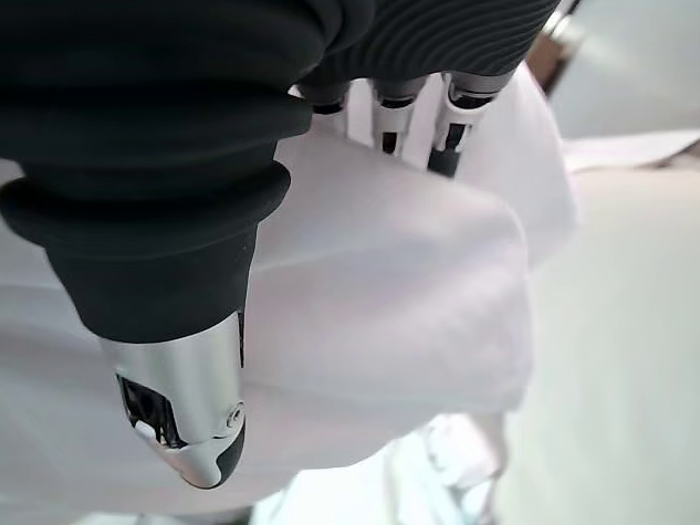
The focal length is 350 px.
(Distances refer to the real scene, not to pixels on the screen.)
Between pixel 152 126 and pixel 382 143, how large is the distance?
0.346 feet

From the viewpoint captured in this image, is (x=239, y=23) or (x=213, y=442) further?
(x=213, y=442)

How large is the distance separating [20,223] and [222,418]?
70 mm

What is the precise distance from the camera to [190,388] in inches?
3.52

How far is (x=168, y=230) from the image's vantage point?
2.45 inches

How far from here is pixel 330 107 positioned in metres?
0.129

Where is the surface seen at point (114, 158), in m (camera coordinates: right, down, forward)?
(-0.036, -0.016, 0.053)

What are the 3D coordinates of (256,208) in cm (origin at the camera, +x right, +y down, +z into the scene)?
(-1.9, -1.1, 7.0)

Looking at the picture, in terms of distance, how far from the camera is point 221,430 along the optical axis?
101 millimetres

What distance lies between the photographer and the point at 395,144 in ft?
0.473

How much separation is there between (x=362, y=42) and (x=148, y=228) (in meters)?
0.071

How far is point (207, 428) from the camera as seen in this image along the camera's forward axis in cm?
9.8

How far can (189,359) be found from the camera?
8.5cm

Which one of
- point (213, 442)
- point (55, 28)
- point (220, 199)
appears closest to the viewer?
point (55, 28)

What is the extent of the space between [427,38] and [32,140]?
0.281ft

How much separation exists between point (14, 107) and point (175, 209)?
0.025 meters

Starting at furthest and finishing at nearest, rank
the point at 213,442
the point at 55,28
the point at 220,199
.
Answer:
the point at 213,442 → the point at 220,199 → the point at 55,28

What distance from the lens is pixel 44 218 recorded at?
2.31 inches

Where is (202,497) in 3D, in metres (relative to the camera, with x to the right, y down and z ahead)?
(-0.071, 0.114, 0.161)

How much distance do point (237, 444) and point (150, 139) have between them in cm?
9.6

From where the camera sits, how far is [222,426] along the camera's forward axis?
0.101m

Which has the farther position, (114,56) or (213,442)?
(213,442)
